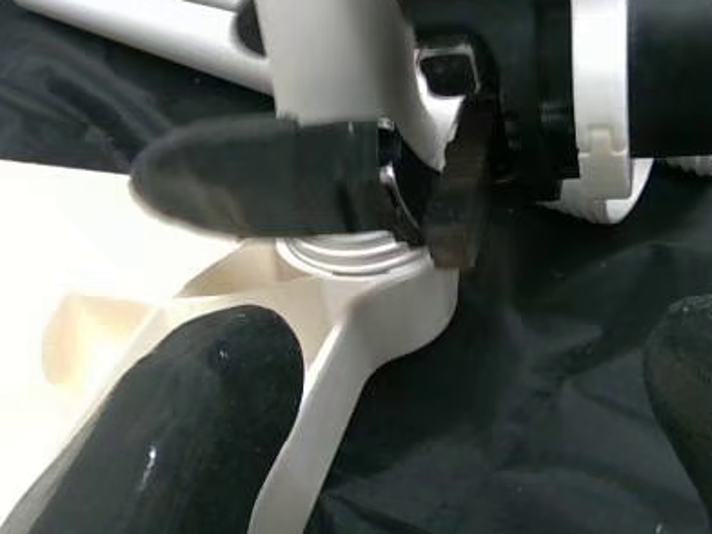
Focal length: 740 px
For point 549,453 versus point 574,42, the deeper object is point 549,453.
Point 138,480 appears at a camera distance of 6.2 cm.
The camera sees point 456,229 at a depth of 13.4 cm.
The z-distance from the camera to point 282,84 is 16.5 cm.
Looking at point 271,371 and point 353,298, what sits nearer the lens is point 271,371.
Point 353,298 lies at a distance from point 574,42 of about 8.0 cm.
